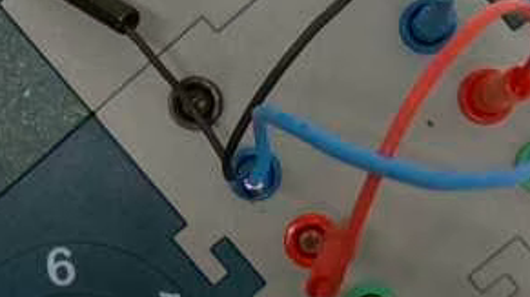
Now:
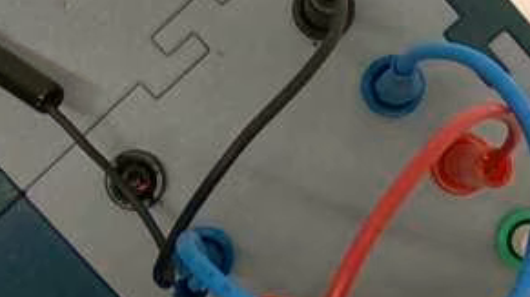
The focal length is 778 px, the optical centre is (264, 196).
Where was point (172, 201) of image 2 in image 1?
[227, 120]
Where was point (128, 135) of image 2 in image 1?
[190, 63]
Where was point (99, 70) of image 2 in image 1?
[166, 4]
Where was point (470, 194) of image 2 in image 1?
[494, 121]
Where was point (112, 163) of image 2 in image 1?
[179, 82]
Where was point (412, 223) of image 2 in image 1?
[442, 150]
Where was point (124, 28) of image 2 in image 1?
out of view
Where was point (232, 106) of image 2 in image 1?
[284, 41]
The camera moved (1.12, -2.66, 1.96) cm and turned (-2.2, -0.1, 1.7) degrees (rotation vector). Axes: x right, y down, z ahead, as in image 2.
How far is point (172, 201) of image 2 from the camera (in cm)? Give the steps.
In image 1: (227, 120)
Lens distortion: small
Corrected for the turn = (227, 120) rotated by (2.2, 0.1, -1.7) degrees = (226, 91)
Parallax in y = 91 − 201 = -110 px
Pixels from centre = 91 − 196 = -105 px
Depth = (focal length × move down − pixels from centre × move ahead) / parallax = (778 × (-2.66) − (-105) × 1.96) / (-110) = (-2069.48 − (-205.8)) / (-110) = -1863.68 / (-110) = 16.9 cm
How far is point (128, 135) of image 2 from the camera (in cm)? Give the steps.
In image 1: (190, 63)
Lens distortion: small
Corrected for the turn = (190, 63) rotated by (2.2, 0.1, -1.7) degrees = (186, 34)
Parallax in y = 34 − 135 = -101 px
Pixels from centre = 34 − 196 = -162 px
Depth = (focal length × move down − pixels from centre × move ahead) / parallax = (778 × (-2.66) − (-162) × 1.96) / (-101) = (-2069.48 − (-317.52)) / (-101) = -1751.96 / (-101) = 17.3 cm
